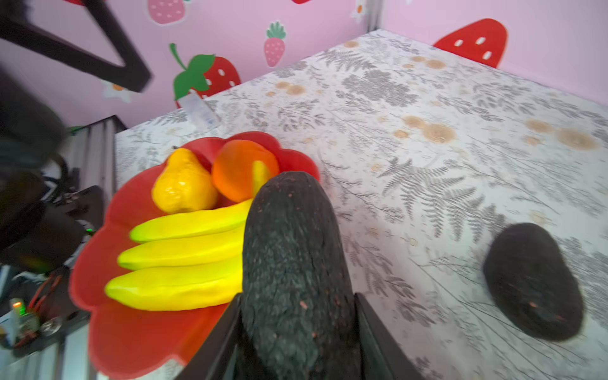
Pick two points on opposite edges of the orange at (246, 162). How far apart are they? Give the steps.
Actual size ≈ 7.1 cm
Endpoints: (217, 189), (263, 147)
Size in pixels = sqrt((263 - 217)^2 + (189 - 147)^2) = 62 px
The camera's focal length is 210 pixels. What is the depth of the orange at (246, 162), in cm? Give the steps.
Distance = focal length * actual size / size in pixels = 210 * 7.1 / 62 = 24.0 cm
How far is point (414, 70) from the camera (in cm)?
45.1
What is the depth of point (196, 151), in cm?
29.8
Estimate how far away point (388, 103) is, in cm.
39.0
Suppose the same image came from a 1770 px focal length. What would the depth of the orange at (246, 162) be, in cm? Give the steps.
Distance = focal length * actual size / size in pixels = 1770 * 7.1 / 62 = 202.7 cm
